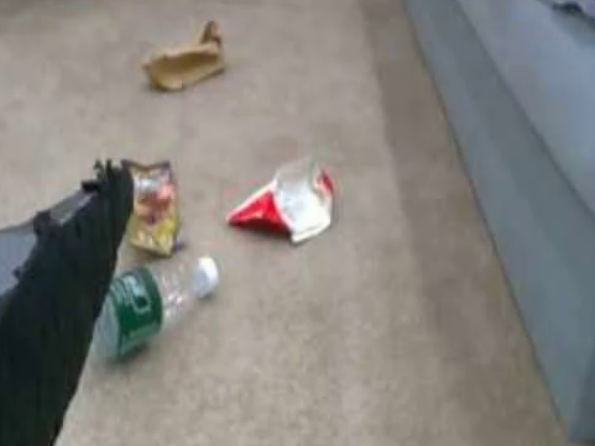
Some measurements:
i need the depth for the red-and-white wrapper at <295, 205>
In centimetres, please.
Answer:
Estimated at 85.8cm.
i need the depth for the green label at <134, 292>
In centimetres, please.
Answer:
Estimated at 62.6cm.
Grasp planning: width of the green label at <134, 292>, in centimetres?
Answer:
Probably around 4.7cm.
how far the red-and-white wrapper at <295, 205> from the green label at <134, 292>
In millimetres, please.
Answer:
They're about 285mm apart.
